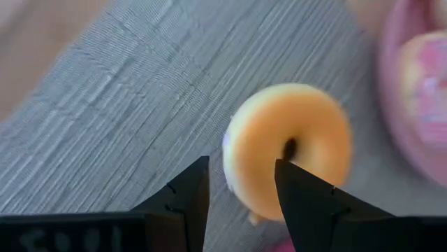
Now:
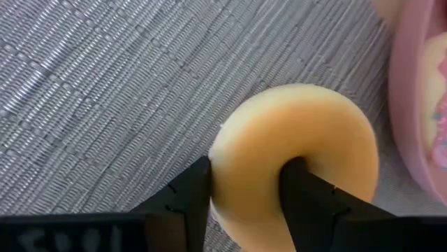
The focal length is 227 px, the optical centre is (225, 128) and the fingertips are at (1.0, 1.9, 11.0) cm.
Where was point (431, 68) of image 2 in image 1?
[408, 59]
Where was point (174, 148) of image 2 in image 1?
[199, 130]
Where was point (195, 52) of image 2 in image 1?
[212, 60]
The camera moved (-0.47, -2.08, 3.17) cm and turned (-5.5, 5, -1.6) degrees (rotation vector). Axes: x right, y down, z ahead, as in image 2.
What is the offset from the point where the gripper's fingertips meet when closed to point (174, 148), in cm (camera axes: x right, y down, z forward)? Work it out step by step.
Match in image 1: (199, 130)
Lens distortion: small
With the camera's turn undone = (199, 130) rotated by (5.5, -5, 1.6) degrees = (179, 107)
Parallax in y = 107 - 148 = -41 px
Pixels from centre = 107 - 128 = -21 px
Depth = (focal length * move down - pixels from centre * move ahead) / parallax = (227 * (-2.08) - (-21) * 3.17) / (-41) = (-472.16 - (-66.57)) / (-41) = -405.59 / (-41) = 9.9 cm
Right of the camera = (x - centre x) * depth / focal length = (174 - 225) * 9.9 / 227 = -2.2 cm
Down from the camera = (y - centre y) * depth / focal length = (148 - 128) * 9.9 / 227 = 0.9 cm
From the fingertips = (right, down, depth) - fingertips = (-2.2, 0.9, 9.9) - (1.0, 1.9, 11.0) = (-3.2, -1.0, -1.1) cm
Between the fingers? maybe
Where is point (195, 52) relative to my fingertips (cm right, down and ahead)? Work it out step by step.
Match in image 1: (212, 60)
Lens distortion: small
With the camera's turn undone = (212, 60) rotated by (5.5, -5, 1.6) degrees = (193, 34)
Parallax in y = 34 - 52 = -18 px
Pixels from centre = 34 - 128 = -94 px
Depth = (focal length * move down - pixels from centre * move ahead) / parallax = (227 * (-2.08) - (-94) * 3.17) / (-18) = (-472.16 - (-297.98)) / (-18) = -174.18 / (-18) = 9.7 cm
Right of the camera = (x - centre x) * depth / focal length = (195 - 225) * 9.7 / 227 = -1.3 cm
Down from the camera = (y - centre y) * depth / focal length = (52 - 128) * 9.7 / 227 = -3.2 cm
From the fingertips = (right, down, depth) - fingertips = (-1.3, -3.2, 9.7) - (1.0, 1.9, 11.0) = (-2.3, -5.1, -1.3) cm
Between the fingers? no
